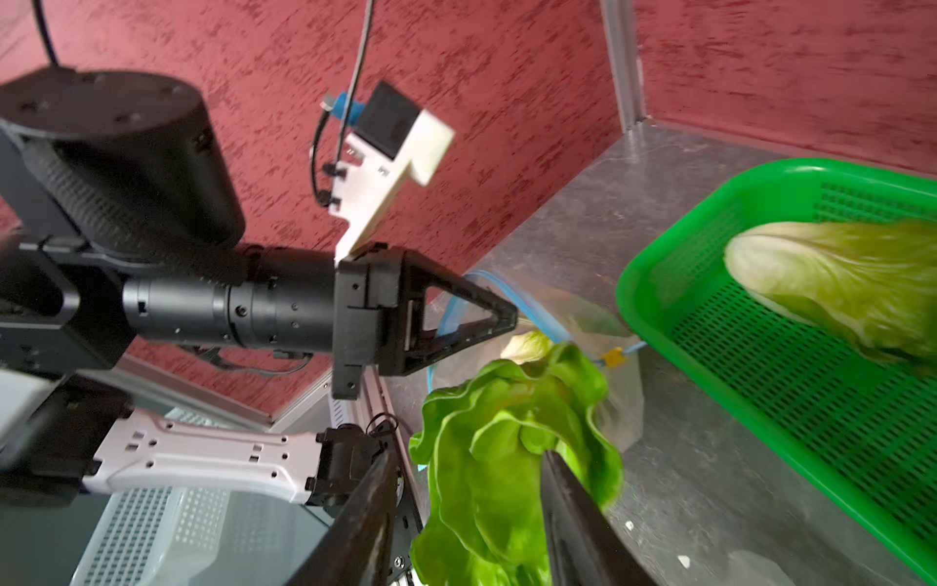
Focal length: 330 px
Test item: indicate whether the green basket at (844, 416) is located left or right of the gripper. right
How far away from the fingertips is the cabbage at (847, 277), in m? about 0.394 m
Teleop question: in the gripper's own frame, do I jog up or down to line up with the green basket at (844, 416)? down
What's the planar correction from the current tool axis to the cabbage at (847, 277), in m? right: 0.337 m; down: 0.034 m
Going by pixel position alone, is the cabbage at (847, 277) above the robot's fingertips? yes
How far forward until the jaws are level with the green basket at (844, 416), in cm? about 16.2 cm
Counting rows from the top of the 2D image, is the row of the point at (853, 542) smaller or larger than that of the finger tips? larger
